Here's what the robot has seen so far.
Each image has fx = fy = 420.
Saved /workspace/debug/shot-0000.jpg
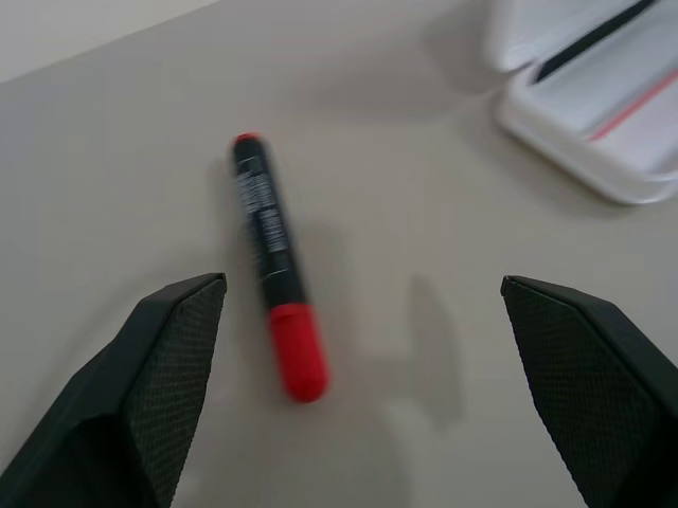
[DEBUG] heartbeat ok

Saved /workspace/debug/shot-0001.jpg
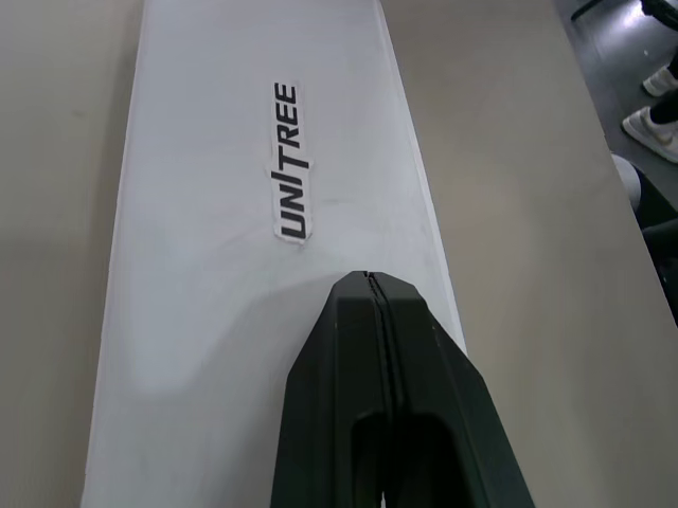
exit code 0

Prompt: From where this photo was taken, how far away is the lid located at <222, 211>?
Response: The lid located at <222, 211> sits about 9.7 centimeters away.

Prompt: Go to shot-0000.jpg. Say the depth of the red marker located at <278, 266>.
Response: I'd estimate 15.8 centimeters.

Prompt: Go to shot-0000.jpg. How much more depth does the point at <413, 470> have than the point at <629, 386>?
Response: The gap is 6.9 centimeters.

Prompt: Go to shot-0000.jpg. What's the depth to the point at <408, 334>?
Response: Roughly 15.5 centimeters.

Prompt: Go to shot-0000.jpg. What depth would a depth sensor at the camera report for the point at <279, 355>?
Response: Roughly 14.4 centimeters from the viewpoint.

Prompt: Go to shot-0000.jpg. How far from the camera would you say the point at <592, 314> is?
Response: About 7.2 centimeters.

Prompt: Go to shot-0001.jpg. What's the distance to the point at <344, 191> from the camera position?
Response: 11.0 centimeters from the camera.

